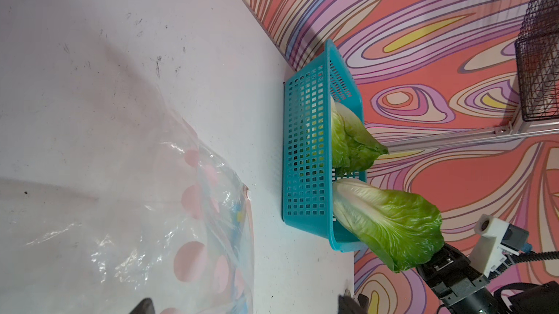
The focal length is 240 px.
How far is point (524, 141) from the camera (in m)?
0.691
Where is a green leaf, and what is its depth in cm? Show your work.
Location: (393, 220)
Opposite edges: (363, 241), (408, 192)
Size in pixels = √((408 − 363)² + (241 − 192)²) = 67 px
Actual size ≈ 10.7 cm
Distance from the camera = focal length × actual size / size in pixels = 240 × 10.7 / 67 = 38.3 cm
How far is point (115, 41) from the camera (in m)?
0.234
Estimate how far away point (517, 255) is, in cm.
35.5
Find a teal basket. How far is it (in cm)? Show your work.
Location: (322, 81)
Opposite edges: (319, 55), (324, 237)
Size in pixels = √((324 − 319)² + (237 − 55)²) = 182 px
Actual size ≈ 30.2 cm
Distance from the camera = focal length × actual size / size in pixels = 240 × 30.2 / 182 = 39.8 cm
